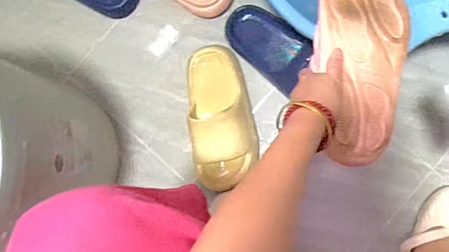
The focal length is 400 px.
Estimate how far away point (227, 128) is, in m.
0.639
